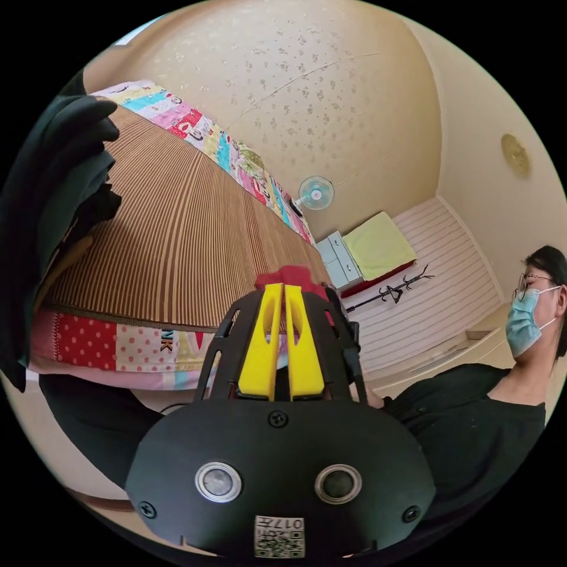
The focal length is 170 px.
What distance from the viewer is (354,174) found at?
220.6cm

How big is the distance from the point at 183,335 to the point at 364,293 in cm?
351.7

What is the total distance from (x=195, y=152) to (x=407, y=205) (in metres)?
4.154

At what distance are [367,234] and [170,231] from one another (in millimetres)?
3518

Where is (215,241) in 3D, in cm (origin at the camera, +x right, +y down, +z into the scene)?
(-28.6, -19.3, 62.2)

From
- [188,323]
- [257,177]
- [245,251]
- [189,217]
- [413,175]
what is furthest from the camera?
[413,175]

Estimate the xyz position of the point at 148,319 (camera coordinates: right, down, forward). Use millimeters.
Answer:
(-317, 68, 303)

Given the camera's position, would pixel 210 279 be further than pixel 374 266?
No

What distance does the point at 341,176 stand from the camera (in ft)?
7.296

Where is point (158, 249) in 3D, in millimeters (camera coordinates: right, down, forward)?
(-369, -116, 391)

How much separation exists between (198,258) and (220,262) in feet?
0.330

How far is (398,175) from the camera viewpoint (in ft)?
7.348

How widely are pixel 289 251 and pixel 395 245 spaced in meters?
2.666

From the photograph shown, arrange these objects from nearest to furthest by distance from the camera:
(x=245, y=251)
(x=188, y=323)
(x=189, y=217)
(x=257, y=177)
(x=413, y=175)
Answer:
(x=188, y=323), (x=189, y=217), (x=245, y=251), (x=257, y=177), (x=413, y=175)

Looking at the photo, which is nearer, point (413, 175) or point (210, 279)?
point (210, 279)

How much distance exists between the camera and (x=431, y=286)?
259.8cm

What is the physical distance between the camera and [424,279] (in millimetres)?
2686

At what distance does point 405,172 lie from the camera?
2174 millimetres

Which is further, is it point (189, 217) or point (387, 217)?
point (387, 217)

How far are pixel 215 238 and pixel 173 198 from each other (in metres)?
0.241

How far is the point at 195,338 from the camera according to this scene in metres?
0.394

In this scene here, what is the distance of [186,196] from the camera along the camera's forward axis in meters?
0.562

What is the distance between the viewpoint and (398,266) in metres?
2.736
